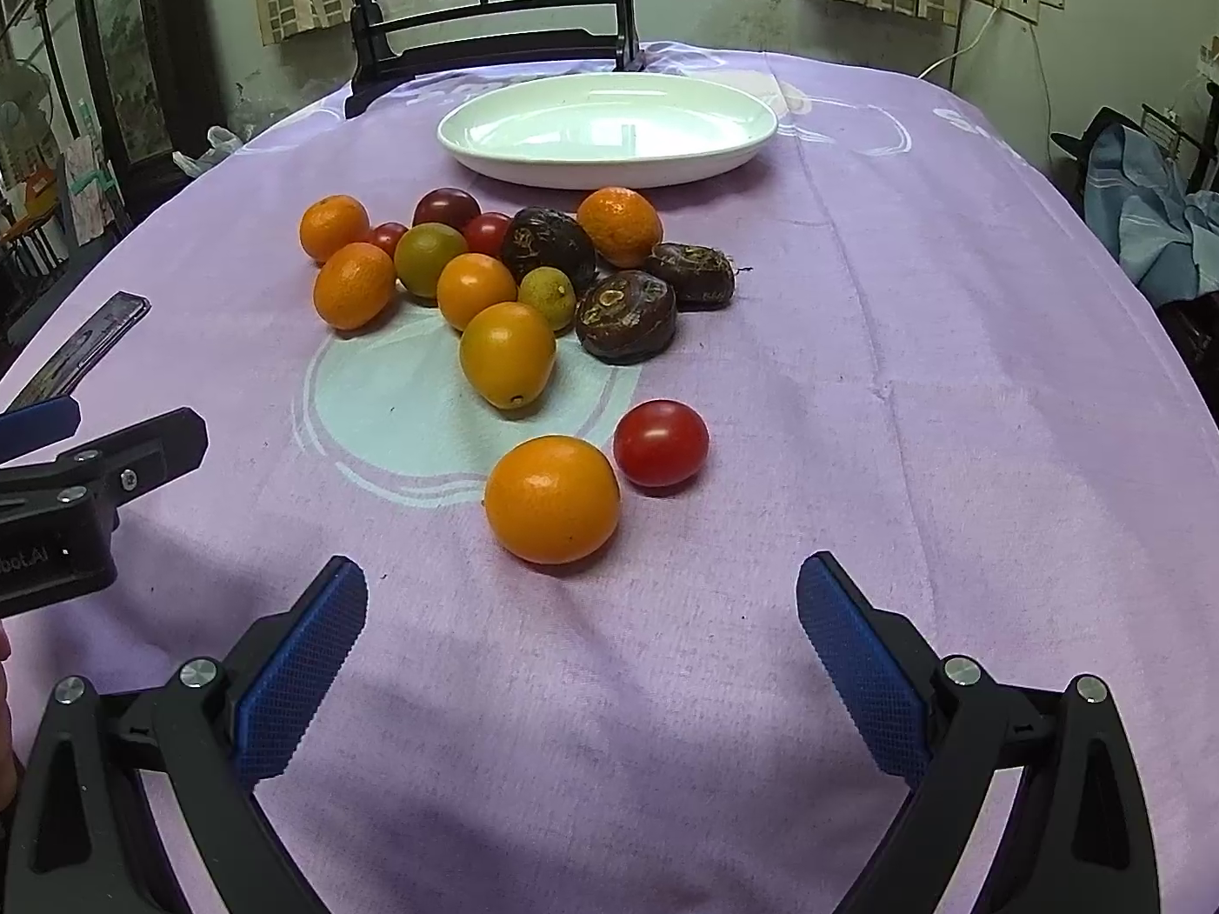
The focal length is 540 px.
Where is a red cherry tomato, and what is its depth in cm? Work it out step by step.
Location: (661, 443)
Edge pixels: (612, 445), (709, 445)
Span in the image = 709 - 612 = 97 px
Actual span ≈ 3.1 cm
Depth = focal length * actual span / span in the image = 540 * 3.1 / 97 = 17.3 cm
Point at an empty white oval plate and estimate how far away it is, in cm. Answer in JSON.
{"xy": [609, 164], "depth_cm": 27.9}
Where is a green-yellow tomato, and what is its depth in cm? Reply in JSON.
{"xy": [430, 257], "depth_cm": 24.4}
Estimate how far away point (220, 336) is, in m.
0.263
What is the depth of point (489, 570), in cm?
16.0
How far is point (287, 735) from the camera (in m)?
0.066
